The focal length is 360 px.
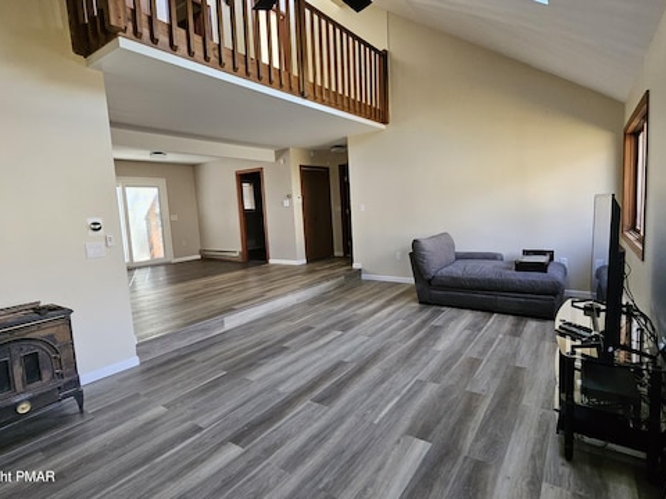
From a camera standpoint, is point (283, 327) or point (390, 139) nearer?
point (283, 327)

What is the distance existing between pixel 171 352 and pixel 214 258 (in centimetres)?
552

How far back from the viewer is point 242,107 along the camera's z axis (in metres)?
3.89

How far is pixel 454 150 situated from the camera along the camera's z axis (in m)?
5.11

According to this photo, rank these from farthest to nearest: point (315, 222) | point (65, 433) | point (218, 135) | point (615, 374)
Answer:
point (315, 222), point (218, 135), point (65, 433), point (615, 374)

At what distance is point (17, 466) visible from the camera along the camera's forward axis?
2021 mm

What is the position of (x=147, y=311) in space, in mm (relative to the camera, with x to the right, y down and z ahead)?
(-2137, 717, 4347)

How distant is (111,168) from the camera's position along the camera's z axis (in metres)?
2.99

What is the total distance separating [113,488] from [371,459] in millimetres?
1236

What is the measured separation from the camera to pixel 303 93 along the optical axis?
3.87 meters

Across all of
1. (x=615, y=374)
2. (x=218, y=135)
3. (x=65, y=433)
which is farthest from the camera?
(x=218, y=135)

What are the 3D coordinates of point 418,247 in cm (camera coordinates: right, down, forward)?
(105, -2, 442)

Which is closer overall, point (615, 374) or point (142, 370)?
point (615, 374)

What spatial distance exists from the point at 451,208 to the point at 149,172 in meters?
6.57

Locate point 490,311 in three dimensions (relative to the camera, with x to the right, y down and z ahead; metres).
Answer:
(1.82, 0.71, 4.11)

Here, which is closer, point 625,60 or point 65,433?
point 65,433

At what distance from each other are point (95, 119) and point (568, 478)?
12.2 ft

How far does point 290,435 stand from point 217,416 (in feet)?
1.79

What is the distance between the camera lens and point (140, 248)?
8.33 meters

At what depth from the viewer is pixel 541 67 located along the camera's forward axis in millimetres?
4194

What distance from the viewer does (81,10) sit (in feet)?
8.74

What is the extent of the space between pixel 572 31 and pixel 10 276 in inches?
169

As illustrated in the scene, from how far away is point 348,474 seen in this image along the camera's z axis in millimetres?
1758
